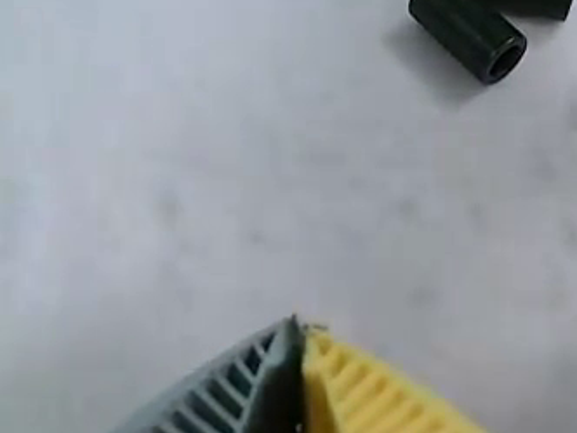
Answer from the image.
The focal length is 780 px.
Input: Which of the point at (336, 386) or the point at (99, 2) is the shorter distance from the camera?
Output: The point at (336, 386)
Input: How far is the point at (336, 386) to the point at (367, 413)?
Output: 8 millimeters
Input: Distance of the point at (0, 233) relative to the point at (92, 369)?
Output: 46 millimeters
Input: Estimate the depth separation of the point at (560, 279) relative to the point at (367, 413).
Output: 83 millimeters
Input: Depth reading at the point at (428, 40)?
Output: 227 millimeters
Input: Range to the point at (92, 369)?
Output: 195 millimeters
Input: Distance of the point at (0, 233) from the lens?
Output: 213 millimeters
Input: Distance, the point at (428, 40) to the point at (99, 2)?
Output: 101 millimeters
